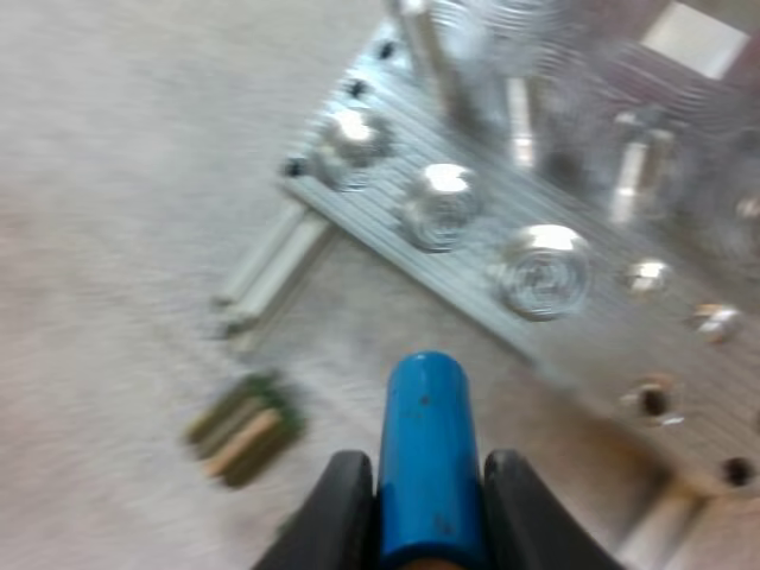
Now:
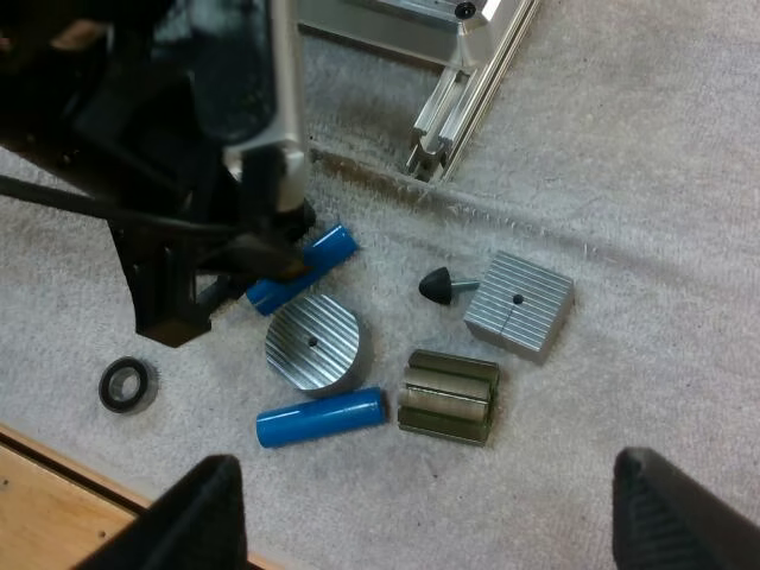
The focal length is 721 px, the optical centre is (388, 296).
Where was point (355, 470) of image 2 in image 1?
out of view
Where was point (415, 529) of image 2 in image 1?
out of view
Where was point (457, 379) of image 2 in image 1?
out of view
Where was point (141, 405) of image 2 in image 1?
out of view
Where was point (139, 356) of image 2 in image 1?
out of view
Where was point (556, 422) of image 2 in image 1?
out of view
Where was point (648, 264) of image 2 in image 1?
out of view
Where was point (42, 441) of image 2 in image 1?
out of view
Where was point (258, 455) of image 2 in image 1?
out of view
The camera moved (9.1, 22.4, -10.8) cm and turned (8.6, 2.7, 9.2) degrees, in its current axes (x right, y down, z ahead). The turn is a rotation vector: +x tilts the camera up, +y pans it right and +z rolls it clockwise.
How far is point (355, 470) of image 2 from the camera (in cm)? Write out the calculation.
Match in image 1: out of view, so can't triangulate
Estimated depth: about 35.9 cm
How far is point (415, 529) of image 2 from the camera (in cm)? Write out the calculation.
Match in image 1: out of view, so can't triangulate
Estimated depth: about 34.5 cm
